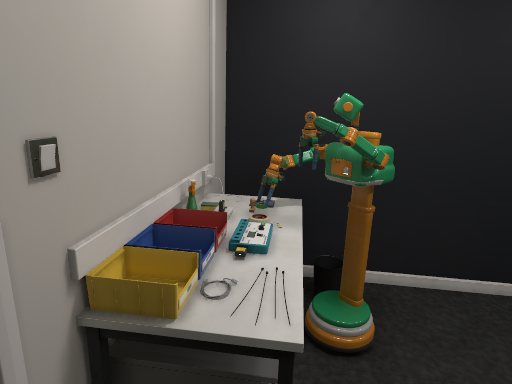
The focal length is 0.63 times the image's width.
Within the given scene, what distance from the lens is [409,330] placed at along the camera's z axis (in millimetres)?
2129

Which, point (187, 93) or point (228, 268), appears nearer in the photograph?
point (228, 268)

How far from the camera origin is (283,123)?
2.50 meters

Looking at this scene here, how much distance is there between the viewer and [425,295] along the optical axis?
2.54m

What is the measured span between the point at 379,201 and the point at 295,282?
167.0cm

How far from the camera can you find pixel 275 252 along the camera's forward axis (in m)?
1.33

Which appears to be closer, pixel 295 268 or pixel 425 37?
pixel 295 268

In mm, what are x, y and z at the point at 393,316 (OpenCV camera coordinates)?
(951, 861, 2270)

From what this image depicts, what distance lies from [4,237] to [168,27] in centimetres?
107.3

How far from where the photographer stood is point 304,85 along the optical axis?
240.8 cm

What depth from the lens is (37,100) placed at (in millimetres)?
721

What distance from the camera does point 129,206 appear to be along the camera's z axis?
1.15m

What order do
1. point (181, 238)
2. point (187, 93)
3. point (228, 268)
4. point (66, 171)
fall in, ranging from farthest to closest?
point (187, 93) → point (181, 238) → point (228, 268) → point (66, 171)

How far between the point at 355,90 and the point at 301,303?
6.037 feet

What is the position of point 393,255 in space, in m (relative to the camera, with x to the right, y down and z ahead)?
(1.103, 0.510, 2.634)

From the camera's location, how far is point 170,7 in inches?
54.65

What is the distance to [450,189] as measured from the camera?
2452 mm

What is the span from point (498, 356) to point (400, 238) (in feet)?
3.08

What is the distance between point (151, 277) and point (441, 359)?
1759mm

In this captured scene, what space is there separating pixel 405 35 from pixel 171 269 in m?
2.19

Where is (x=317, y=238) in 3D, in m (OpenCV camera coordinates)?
(0.503, 0.380, 2.684)

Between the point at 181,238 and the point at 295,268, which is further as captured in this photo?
the point at 181,238

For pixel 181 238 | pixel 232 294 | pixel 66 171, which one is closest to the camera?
pixel 66 171
